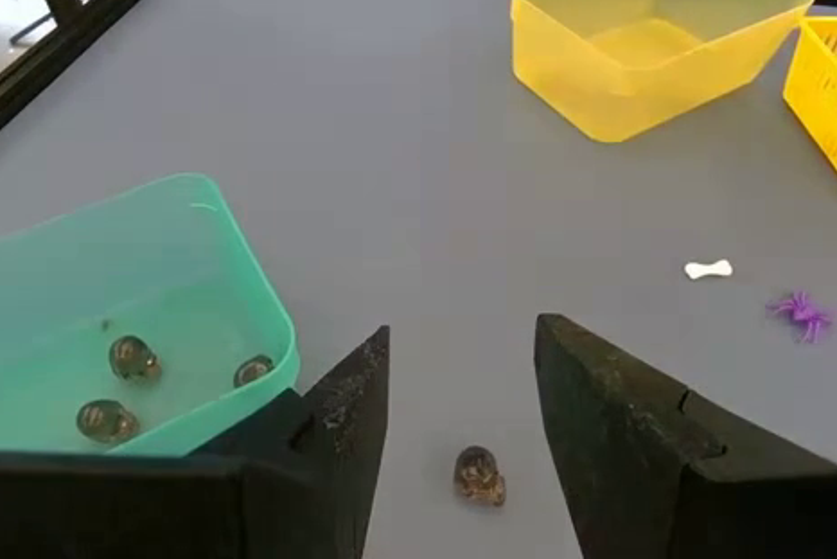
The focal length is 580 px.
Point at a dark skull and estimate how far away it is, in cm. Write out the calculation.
Pixel: (480, 477)
Edge pixels: (453, 476), (502, 476)
Span in pixels = 502 - 453 = 49 px
Physical span ≈ 2.1 cm
Distance from the camera = focal length × physical span / span in pixels = 580 × 2.1 / 49 = 24.9 cm
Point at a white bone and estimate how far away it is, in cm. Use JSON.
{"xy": [703, 270], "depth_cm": 32.5}
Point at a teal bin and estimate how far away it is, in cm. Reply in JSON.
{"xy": [35, 335], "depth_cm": 29.8}
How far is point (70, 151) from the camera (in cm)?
39.6
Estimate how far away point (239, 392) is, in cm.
21.1
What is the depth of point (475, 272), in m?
0.33
